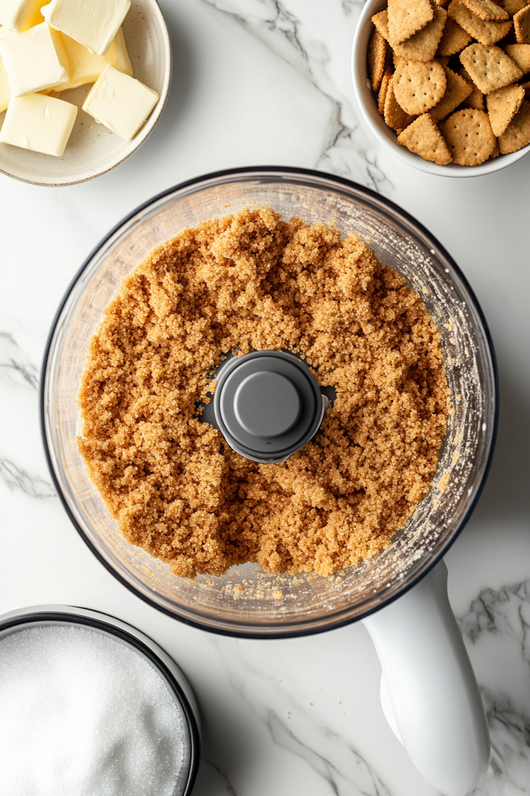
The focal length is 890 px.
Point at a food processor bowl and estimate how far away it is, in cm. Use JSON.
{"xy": [351, 591], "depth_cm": 38.5}
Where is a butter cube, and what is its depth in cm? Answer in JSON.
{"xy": [93, 62], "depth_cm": 42.9}
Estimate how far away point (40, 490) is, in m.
0.45
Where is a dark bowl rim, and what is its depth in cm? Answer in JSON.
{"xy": [493, 398], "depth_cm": 37.7}
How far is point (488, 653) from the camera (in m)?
0.45
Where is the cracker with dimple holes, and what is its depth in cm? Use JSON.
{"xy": [377, 58], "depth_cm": 40.6}
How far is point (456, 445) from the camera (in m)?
0.39
